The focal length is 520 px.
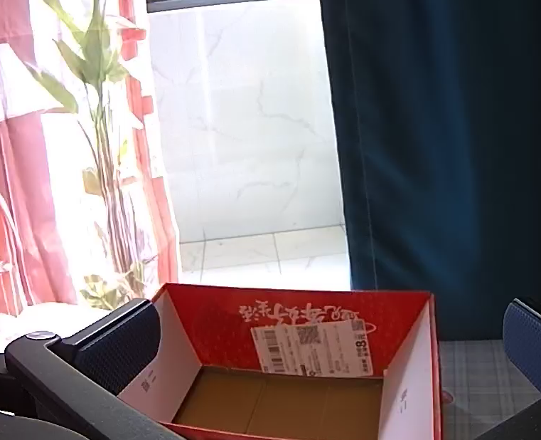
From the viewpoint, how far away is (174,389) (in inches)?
22.82

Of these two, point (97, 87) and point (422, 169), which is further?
point (97, 87)

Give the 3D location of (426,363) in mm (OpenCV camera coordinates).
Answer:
(138, 132, 457)

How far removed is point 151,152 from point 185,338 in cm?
69.4

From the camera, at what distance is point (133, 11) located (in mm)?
1101

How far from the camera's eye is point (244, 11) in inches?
82.29

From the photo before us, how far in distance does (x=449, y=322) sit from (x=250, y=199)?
172.4cm

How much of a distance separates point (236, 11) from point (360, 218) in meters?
1.676

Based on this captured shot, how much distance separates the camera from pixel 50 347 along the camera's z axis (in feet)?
0.304

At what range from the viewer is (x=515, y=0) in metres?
0.481

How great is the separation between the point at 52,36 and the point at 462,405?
2.874ft

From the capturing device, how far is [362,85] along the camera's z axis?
608 millimetres

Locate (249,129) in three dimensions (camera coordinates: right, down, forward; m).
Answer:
(-0.091, -0.383, 2.255)

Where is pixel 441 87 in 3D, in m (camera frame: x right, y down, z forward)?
(0.191, -0.148, 0.565)

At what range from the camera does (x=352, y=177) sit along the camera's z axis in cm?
65.7

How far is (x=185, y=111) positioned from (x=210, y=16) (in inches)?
16.49

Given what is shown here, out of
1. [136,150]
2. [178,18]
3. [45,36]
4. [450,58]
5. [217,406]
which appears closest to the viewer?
[450,58]

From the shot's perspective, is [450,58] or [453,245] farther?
[453,245]

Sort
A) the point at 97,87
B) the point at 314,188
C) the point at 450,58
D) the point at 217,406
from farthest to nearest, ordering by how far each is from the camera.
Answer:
1. the point at 314,188
2. the point at 97,87
3. the point at 217,406
4. the point at 450,58

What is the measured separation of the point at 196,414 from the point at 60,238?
515 mm

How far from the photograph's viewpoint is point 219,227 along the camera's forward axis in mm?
2406

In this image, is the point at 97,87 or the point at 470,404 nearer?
the point at 470,404

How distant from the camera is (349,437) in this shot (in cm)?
51.7
